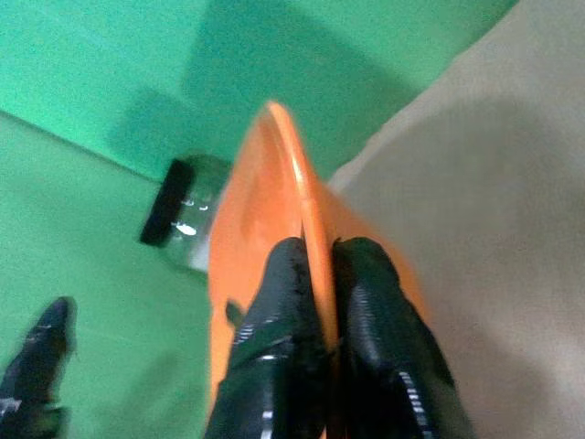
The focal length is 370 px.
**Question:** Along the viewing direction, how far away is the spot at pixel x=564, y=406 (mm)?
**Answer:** Estimated at 136 millimeters.

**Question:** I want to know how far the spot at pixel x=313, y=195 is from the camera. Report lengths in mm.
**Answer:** Depth: 82 millimeters.

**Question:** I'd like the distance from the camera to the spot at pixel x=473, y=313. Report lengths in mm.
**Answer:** 182 millimeters.

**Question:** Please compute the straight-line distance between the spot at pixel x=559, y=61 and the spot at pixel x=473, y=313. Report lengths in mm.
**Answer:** It comes to 144 millimeters.

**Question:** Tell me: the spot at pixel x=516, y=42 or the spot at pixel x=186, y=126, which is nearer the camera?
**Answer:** The nearer one is the spot at pixel x=516, y=42.

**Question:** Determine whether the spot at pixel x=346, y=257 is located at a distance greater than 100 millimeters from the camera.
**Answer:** No.

